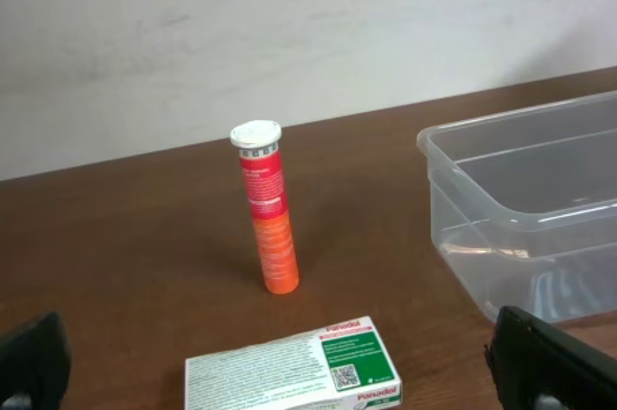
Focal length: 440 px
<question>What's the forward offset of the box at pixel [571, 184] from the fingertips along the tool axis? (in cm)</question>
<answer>27.1</answer>
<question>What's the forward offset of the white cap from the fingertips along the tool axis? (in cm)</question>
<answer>19.8</answer>
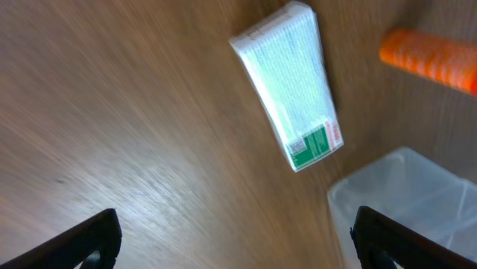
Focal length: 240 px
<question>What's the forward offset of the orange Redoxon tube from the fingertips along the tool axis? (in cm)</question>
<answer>9.8</answer>
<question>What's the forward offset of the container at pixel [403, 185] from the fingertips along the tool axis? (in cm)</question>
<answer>13.1</answer>
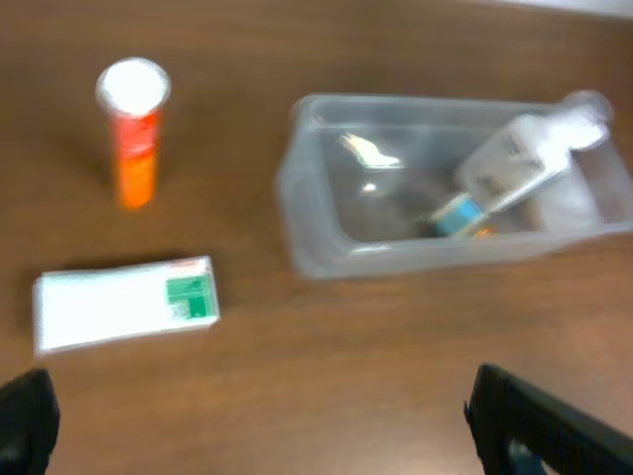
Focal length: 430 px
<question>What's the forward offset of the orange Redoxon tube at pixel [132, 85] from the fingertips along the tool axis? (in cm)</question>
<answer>19.4</answer>
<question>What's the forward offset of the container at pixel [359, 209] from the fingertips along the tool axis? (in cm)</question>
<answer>32.5</answer>
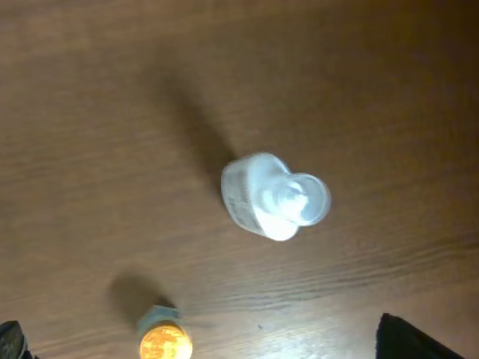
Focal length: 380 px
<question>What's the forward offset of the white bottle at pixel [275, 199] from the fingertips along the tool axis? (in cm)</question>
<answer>14.5</answer>
